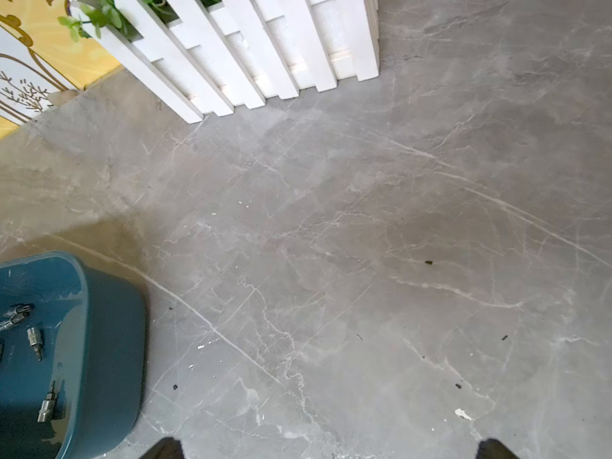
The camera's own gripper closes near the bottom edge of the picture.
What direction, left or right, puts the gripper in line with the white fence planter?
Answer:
left
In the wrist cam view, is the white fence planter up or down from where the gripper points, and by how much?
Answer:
12.7 centimeters up
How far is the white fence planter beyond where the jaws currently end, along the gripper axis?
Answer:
24.6 centimeters
